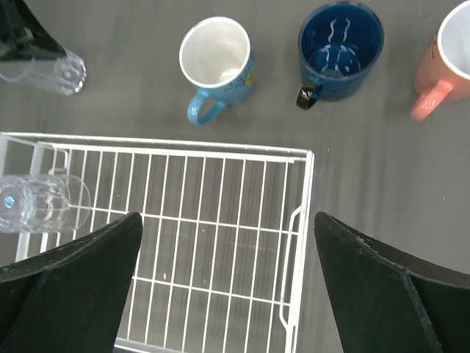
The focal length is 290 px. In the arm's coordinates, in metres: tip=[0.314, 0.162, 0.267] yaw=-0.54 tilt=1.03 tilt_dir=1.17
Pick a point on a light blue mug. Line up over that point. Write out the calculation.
Light blue mug: pixel (216, 58)
Spot straight below the gripper: (272, 220)
Gap right in the image ≈ -0.065 m
Gap up in the image ≈ 0.212 m
Image right, in the arm's axes = (cos(yaw), sin(yaw)) = (cos(-0.54), sin(-0.54)) = (0.858, -0.514)
Image up, in the arm's axes = (-sin(yaw), cos(yaw)) = (0.514, 0.858)
Move = gap right × image right + gap up × image up = -0.065 × (0.858, -0.514) + 0.212 × (0.514, 0.858) = (0.053, 0.215) m
Goal = tip + move = (0.314, 0.162) + (0.053, 0.215) = (0.367, 0.377) m
Distance to move = √(0.053² + 0.215²) = 0.221 m
Lined up before the move (within 0.02 m)? 0.221 ≥ 0.02, so no
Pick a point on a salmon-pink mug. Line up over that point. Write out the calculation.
Salmon-pink mug: pixel (443, 75)
Spot straight below the gripper: (272, 220)
Gap right in the image ≈ 0.179 m
Gap up in the image ≈ 0.140 m
Image right, in the arm's axes = (cos(yaw), sin(yaw)) = (cos(-0.54), sin(-0.54)) = (0.858, -0.514)
Image up, in the arm's axes = (-sin(yaw), cos(yaw)) = (0.514, 0.858)
Move = gap right × image right + gap up × image up = 0.179 × (0.858, -0.514) + 0.140 × (0.514, 0.858) = (0.226, 0.028) m
Goal = tip + move = (0.314, 0.162) + (0.226, 0.028) = (0.540, 0.190) m
Distance to move = √(0.226² + 0.028²) = 0.228 m
Lined up before the move (within 0.02 m)? 0.228 ≥ 0.02, so no
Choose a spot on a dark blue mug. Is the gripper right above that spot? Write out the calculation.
Dark blue mug: pixel (341, 34)
Spot straight below the gripper: (272, 220)
Gap right in the image ≈ 0.094 m
Gap up in the image ≈ 0.226 m
Image right, in the arm's axes = (cos(yaw), sin(yaw)) = (cos(-0.54), sin(-0.54)) = (0.858, -0.514)
Image up, in the arm's axes = (-sin(yaw), cos(yaw)) = (0.514, 0.858)
Move = gap right × image right + gap up × image up = 0.094 × (0.858, -0.514) + 0.226 × (0.514, 0.858) = (0.197, 0.146) m
Goal = tip + move = (0.314, 0.162) + (0.197, 0.146) = (0.511, 0.308) m
Distance to move = √(0.197² + 0.146²) = 0.245 m
Lined up (within 0.02 m)? 0.245 ≥ 0.02, so no
